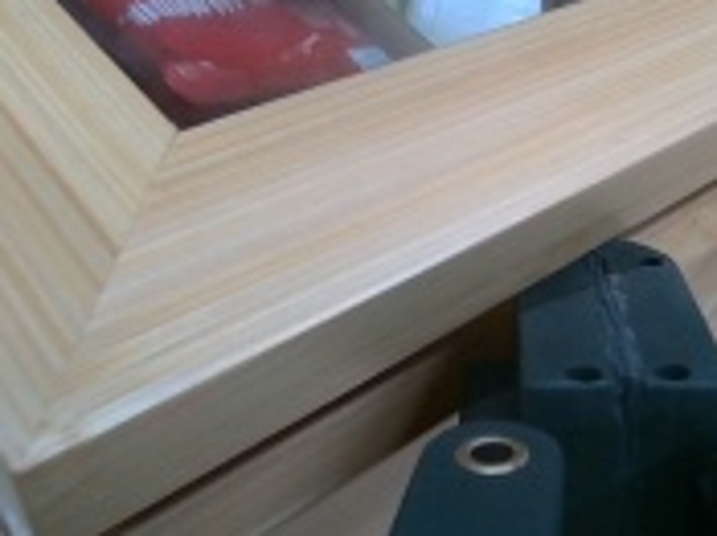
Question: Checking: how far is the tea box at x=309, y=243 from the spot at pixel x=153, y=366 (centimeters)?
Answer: 1.7 cm

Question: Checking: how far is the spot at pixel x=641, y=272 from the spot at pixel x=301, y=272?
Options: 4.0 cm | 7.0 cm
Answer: 4.0 cm

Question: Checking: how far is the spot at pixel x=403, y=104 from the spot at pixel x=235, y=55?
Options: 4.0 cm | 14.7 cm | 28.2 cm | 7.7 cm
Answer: 4.0 cm

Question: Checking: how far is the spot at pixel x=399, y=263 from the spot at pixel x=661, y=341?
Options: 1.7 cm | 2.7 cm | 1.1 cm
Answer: 2.7 cm

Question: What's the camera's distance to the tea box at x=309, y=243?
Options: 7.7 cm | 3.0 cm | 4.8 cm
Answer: 7.7 cm

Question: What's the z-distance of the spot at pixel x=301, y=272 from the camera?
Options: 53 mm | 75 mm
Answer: 75 mm

